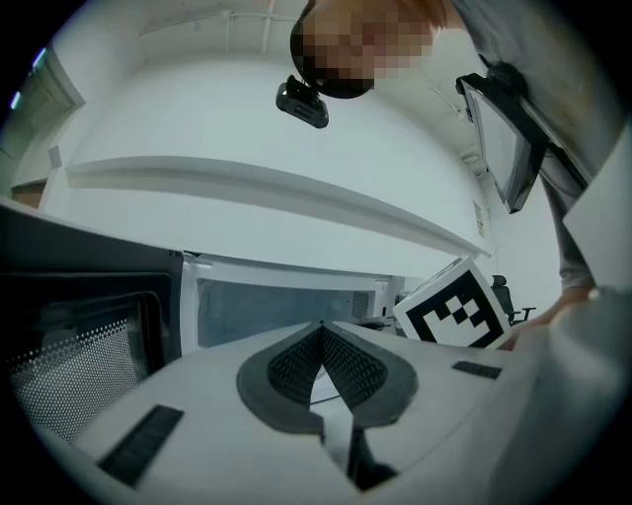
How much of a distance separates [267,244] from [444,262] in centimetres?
153.5

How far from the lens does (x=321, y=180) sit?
2.271ft

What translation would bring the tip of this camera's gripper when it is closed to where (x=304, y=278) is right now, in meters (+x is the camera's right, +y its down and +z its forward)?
(-0.024, -0.020, 0.076)

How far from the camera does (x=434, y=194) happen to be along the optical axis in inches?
39.83

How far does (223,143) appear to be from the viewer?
1.820ft

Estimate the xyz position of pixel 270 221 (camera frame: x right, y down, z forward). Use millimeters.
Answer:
(-244, -158, 737)

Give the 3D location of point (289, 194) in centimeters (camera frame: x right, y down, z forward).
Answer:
(-15.2, -31.6, 78.1)

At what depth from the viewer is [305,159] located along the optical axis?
0.68 m

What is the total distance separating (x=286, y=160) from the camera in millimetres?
650

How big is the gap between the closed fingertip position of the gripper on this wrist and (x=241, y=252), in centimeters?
68.9

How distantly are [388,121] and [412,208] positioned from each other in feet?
2.72

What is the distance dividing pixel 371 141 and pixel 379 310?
3.546 feet

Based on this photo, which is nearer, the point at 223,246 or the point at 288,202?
the point at 223,246

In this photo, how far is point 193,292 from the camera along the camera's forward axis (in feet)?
0.45

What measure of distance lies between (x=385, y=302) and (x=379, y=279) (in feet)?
0.16

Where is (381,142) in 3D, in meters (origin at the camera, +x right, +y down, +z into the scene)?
(0.461, -0.790, 0.879)

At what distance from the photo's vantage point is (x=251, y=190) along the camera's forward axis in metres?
0.72

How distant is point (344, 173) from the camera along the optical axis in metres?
0.74

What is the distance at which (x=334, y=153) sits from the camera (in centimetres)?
73.8

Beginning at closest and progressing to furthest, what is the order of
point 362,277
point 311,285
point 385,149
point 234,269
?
point 234,269 < point 311,285 < point 362,277 < point 385,149

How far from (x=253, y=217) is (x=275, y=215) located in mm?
112

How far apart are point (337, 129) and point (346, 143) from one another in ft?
0.39

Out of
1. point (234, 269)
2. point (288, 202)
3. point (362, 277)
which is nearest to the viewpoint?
point (234, 269)

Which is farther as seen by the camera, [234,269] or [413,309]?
[234,269]

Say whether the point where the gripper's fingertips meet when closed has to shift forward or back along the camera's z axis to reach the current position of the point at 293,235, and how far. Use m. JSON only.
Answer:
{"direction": "forward", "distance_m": 0.659}

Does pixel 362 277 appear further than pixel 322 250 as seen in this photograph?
No

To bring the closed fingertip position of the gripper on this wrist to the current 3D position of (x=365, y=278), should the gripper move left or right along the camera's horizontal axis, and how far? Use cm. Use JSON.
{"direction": "right", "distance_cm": 7.1}
